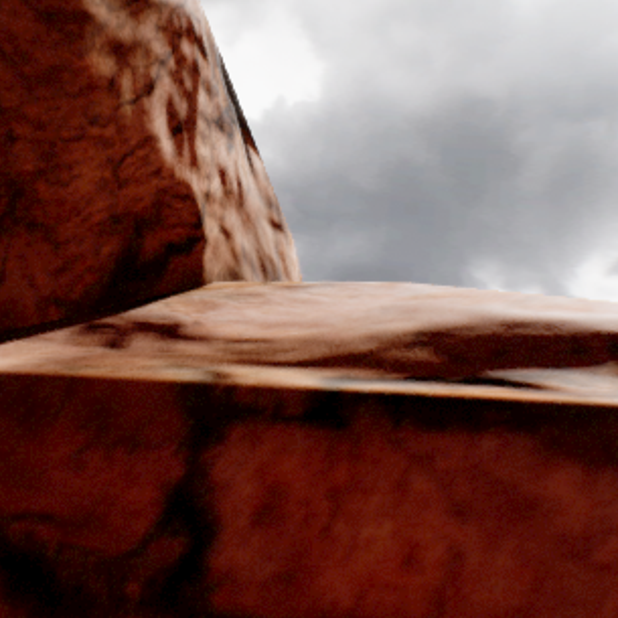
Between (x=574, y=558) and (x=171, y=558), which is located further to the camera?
(x=171, y=558)

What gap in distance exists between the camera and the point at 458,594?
3.11m

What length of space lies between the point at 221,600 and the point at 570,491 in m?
1.62

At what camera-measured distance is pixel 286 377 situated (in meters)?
4.07

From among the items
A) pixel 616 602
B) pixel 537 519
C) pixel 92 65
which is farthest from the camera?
pixel 92 65

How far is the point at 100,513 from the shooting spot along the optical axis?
362cm

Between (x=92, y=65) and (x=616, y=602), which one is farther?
(x=92, y=65)

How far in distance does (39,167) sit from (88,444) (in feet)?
10.4

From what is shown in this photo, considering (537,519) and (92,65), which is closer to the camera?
(537,519)

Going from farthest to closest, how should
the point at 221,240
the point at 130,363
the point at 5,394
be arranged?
the point at 221,240
the point at 130,363
the point at 5,394

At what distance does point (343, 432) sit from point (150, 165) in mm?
4418

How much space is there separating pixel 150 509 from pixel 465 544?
153 centimetres

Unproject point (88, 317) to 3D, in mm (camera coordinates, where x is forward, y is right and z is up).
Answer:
(6243, -2171, -70)

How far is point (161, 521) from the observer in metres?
3.53

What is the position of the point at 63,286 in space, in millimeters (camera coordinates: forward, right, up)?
(6160, -2407, 217)

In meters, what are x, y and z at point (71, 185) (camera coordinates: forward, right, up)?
(6.15, -2.38, 1.23)

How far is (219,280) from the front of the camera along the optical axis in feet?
25.4

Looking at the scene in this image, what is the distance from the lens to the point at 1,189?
5544 millimetres

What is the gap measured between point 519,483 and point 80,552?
209cm

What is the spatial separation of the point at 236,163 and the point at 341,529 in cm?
635

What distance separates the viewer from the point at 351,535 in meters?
3.32

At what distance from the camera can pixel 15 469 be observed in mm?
3886

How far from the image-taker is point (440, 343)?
4902mm
